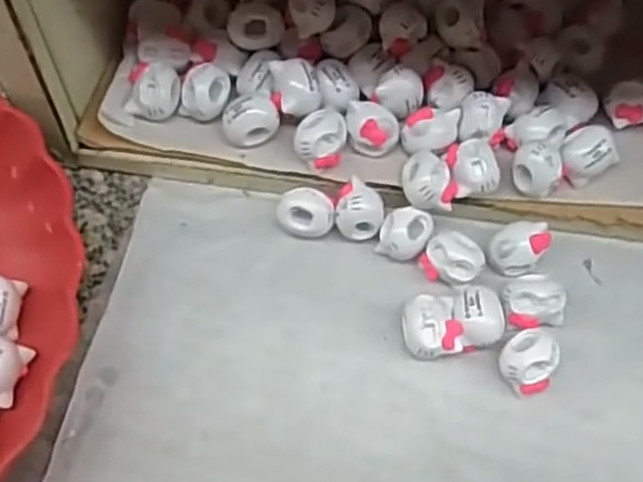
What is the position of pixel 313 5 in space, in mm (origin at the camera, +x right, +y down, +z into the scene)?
(-4, -104, 335)

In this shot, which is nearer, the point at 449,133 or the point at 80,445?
the point at 80,445

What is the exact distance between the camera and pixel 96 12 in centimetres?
35.1

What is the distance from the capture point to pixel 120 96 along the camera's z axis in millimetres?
342

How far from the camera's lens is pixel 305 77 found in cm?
33.2

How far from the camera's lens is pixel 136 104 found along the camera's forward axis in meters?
0.34

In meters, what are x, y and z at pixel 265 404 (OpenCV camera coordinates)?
(-0.022, 0.065, 0.302)

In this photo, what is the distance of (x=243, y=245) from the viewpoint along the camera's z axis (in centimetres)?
33.5

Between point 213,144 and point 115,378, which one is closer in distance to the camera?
point 115,378

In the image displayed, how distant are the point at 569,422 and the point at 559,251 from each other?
0.259 feet

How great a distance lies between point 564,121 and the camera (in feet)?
1.14

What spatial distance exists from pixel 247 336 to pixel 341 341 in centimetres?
4.0

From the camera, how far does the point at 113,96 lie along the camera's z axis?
13.45 inches

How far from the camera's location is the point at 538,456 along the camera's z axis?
299 mm

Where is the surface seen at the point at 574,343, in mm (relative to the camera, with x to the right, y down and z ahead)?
(107, 44, 321)

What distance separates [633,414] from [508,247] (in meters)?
0.08

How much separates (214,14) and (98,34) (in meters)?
0.06

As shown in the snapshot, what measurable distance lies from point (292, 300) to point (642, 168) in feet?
0.56

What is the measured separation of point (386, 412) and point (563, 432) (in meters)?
0.07

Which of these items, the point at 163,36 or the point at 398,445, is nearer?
the point at 398,445

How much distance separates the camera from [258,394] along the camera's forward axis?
0.30 metres
